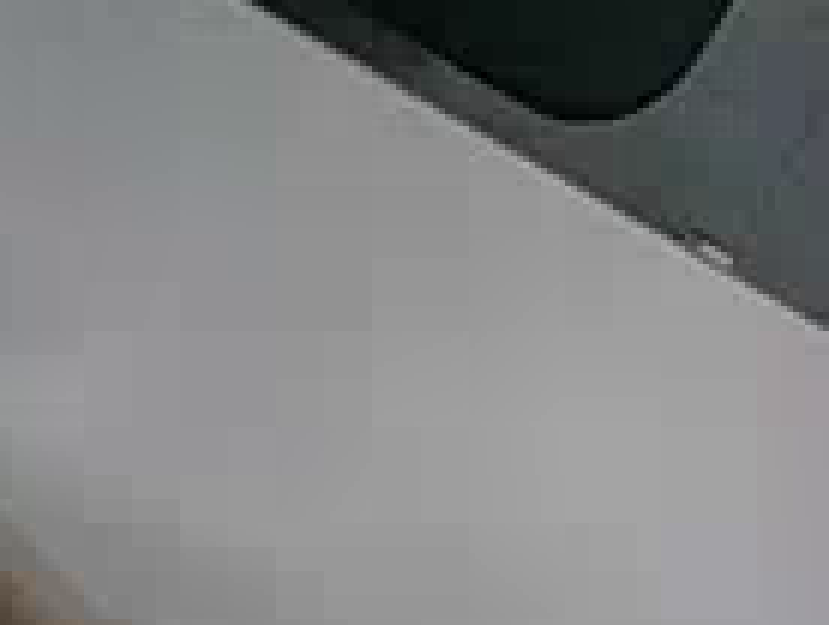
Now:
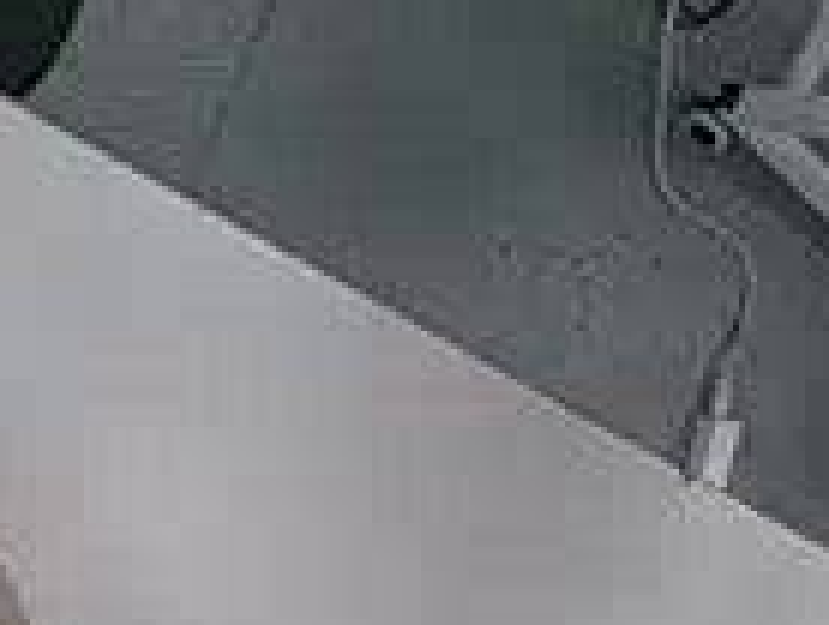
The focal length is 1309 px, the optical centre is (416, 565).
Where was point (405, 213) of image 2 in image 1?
out of view
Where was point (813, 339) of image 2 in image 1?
out of view
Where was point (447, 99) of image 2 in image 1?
out of view
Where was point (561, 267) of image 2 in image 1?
out of view
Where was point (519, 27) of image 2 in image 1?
out of view
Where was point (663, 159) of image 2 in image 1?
out of view
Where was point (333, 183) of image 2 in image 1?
out of view
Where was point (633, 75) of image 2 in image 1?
out of view
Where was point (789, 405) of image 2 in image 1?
out of view
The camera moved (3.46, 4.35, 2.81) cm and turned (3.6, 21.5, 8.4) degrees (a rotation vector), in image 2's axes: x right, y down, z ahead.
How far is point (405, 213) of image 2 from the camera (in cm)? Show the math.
Match in image 1: out of view, so can't triangulate
Estimated depth ≈ 127.9 cm
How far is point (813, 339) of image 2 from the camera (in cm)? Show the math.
Match in image 1: out of view, so can't triangulate
Estimated depth ≈ 171.4 cm
